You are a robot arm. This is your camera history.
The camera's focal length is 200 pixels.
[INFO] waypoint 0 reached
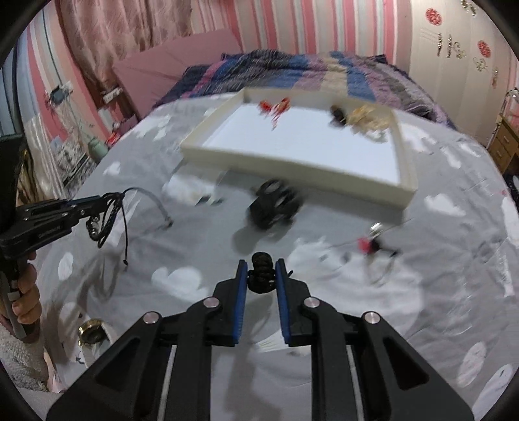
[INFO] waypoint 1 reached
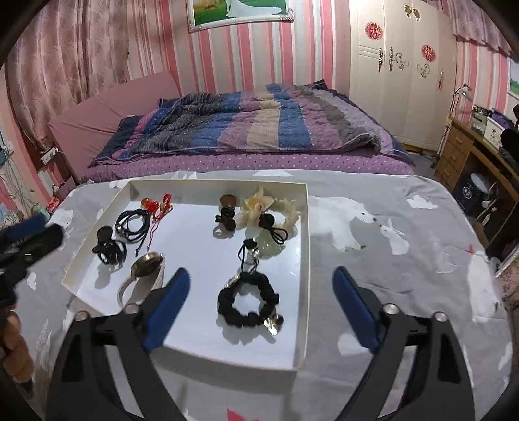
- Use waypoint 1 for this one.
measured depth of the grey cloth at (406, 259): 21.2 centimetres.
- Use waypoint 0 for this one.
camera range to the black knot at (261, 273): 11.8 centimetres.
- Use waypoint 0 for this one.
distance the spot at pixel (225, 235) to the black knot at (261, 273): 10.3 centimetres.
